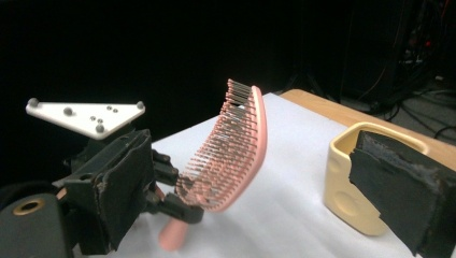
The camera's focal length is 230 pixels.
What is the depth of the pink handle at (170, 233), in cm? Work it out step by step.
True span: about 2.7 cm
Edge pixels: (162, 229), (183, 240)
Span in the image = sqrt((183 - 162)^2 + (240 - 229)^2) = 24 px
Distance from the camera = focal length * true span / span in the image = 230 * 2.7 / 24 = 25.9 cm
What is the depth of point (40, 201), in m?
0.061
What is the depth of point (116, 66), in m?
1.069
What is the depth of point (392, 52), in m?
1.306
